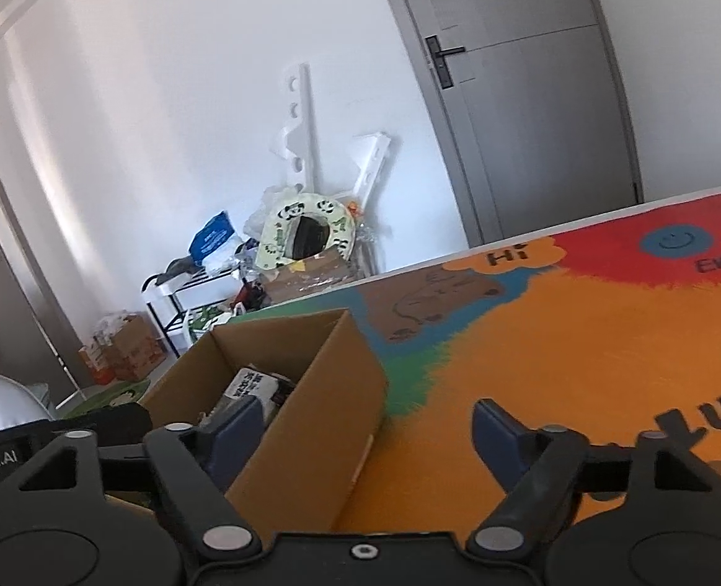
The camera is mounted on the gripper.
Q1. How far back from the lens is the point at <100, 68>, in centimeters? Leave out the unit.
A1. 188.2

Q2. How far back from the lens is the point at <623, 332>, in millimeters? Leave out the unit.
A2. 356

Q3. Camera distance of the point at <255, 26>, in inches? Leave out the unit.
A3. 68.2

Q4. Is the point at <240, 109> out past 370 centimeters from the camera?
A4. nope

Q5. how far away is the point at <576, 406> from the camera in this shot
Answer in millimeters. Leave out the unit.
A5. 309

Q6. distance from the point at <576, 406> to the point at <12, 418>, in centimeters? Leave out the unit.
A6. 93.3

